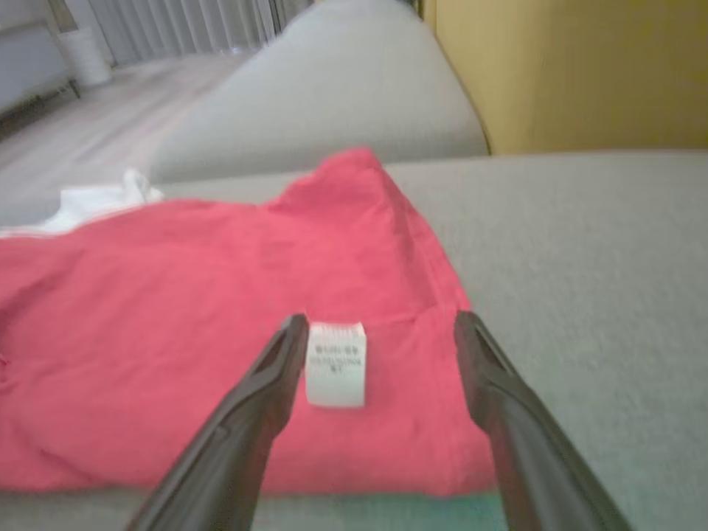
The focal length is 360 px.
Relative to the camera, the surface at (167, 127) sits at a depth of 186.5 cm.
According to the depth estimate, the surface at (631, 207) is 26.9 cm from the camera.
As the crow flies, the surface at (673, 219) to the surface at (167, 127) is 207.5 cm.
